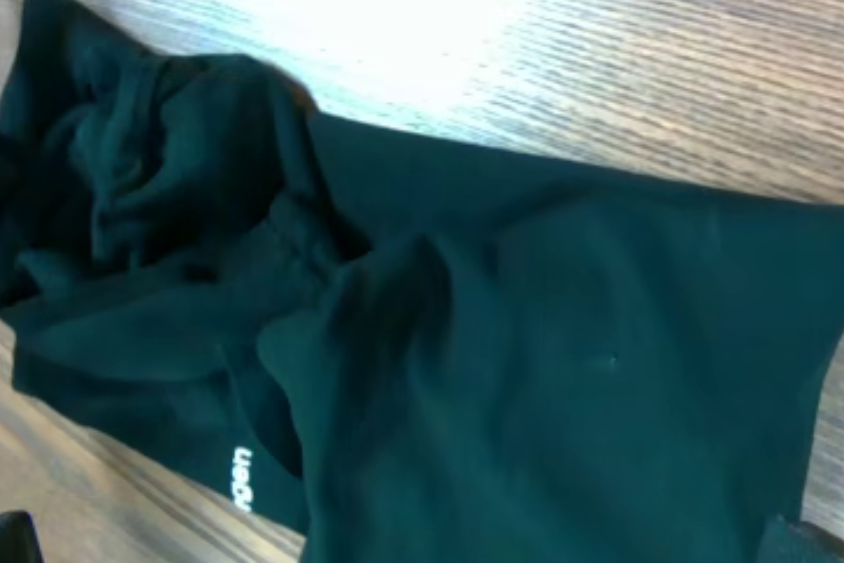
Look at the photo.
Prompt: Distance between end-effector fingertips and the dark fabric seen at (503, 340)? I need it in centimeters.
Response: 14.4

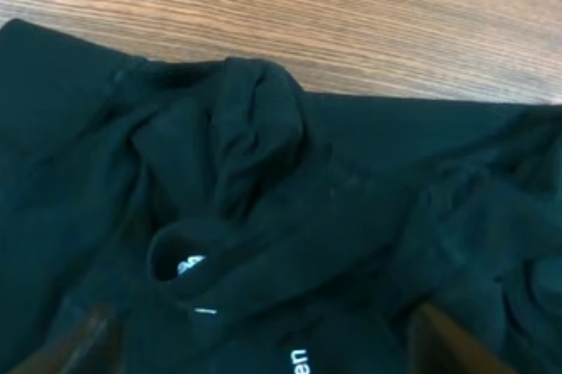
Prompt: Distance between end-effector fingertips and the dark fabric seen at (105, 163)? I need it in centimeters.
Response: 19.0

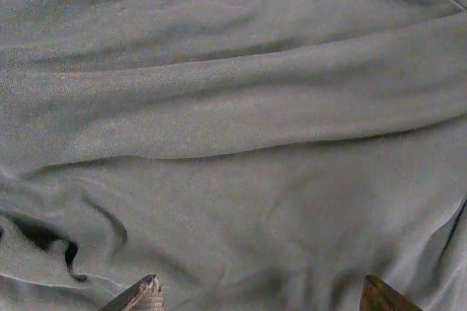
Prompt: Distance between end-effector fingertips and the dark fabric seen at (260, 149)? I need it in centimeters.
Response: 16.3

